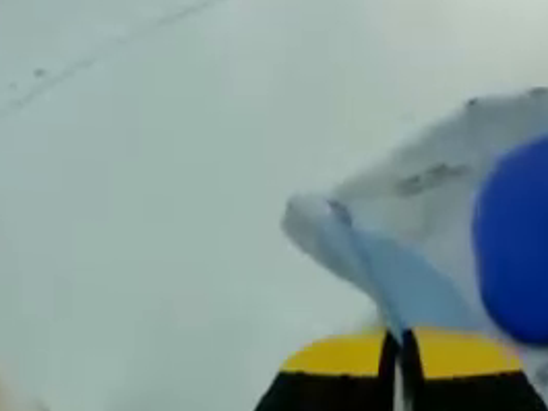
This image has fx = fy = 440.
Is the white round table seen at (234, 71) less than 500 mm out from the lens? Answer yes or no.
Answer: yes
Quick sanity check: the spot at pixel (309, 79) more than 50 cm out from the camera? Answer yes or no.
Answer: no
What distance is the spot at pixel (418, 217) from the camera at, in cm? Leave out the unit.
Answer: 14.6
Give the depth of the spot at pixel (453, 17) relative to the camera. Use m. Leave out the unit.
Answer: 0.355
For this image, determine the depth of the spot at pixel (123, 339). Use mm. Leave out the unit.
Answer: 195
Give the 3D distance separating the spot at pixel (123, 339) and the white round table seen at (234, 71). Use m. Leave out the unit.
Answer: 0.213
